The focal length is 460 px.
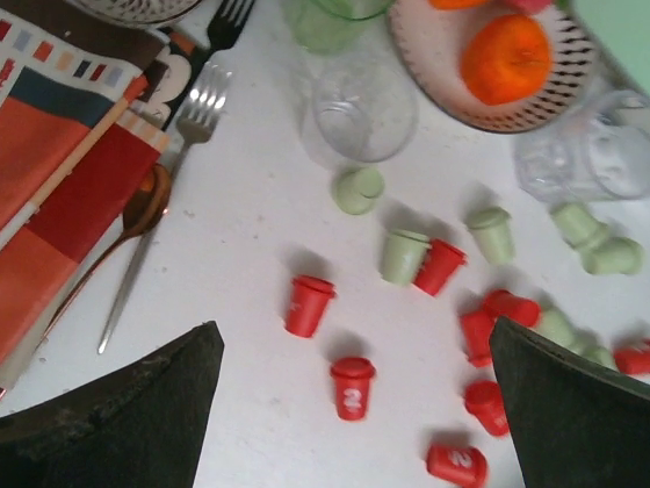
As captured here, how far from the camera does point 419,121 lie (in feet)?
1.299

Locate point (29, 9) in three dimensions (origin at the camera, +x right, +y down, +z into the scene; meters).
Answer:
(-0.198, -0.157, 0.308)

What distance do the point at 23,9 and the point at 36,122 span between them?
0.078 metres

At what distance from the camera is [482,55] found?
36.2 cm

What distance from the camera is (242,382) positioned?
351 mm

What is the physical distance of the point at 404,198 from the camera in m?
0.390

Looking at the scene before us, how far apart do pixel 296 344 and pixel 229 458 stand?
101mm

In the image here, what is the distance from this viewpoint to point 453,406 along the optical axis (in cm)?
39.5

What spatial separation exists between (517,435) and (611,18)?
1.301 ft

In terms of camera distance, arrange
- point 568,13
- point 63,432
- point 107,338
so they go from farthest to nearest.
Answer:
point 568,13, point 107,338, point 63,432

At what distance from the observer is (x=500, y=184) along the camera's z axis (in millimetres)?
415

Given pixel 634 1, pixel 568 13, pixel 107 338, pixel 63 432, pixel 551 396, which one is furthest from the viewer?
pixel 568 13

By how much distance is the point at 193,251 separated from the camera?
345 mm

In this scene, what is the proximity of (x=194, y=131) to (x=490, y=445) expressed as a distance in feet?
1.209

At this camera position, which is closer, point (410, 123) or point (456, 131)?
point (410, 123)

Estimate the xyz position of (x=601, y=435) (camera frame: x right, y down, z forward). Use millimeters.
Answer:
(52, 36, 82)

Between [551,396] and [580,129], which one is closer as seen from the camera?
[551,396]

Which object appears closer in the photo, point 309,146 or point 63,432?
point 63,432

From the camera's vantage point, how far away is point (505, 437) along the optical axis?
407 millimetres

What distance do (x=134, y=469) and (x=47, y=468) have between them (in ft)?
0.093

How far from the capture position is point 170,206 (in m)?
0.342

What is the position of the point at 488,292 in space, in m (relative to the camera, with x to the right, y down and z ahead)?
(0.147, 0.043, 0.407)

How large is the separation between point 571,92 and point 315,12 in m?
0.241
